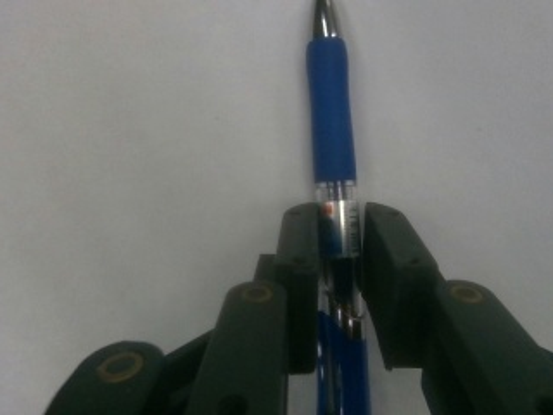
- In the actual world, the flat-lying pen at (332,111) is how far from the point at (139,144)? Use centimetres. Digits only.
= 6.2
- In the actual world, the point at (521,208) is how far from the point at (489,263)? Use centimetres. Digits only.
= 1.9
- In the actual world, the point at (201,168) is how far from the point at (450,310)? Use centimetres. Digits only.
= 8.0
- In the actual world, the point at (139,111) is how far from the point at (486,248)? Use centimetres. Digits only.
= 11.2
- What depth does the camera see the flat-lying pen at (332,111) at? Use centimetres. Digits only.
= 8.5
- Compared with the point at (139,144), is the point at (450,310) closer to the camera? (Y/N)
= Y
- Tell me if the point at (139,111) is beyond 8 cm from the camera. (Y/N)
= Y
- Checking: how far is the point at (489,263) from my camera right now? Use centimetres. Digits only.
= 10.8
